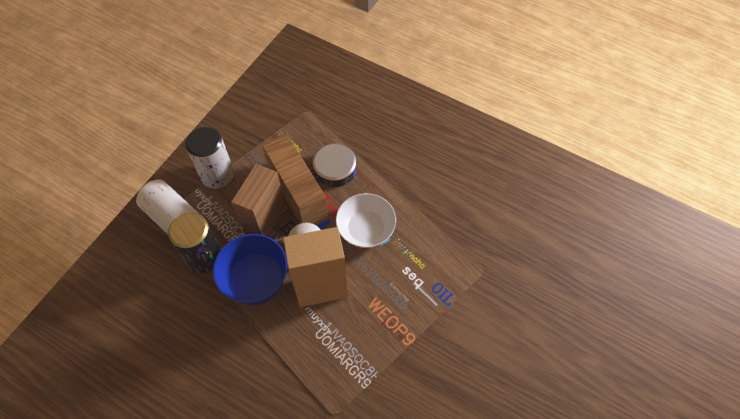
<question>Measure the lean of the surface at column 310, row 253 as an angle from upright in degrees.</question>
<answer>90 degrees</answer>
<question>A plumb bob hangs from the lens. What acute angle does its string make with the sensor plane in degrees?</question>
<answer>62 degrees</answer>
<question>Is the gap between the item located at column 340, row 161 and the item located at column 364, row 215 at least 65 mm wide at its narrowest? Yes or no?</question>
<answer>no</answer>
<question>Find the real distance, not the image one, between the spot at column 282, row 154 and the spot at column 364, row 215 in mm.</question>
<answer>191 mm</answer>
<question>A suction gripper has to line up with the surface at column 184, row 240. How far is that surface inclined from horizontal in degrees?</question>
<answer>2 degrees</answer>
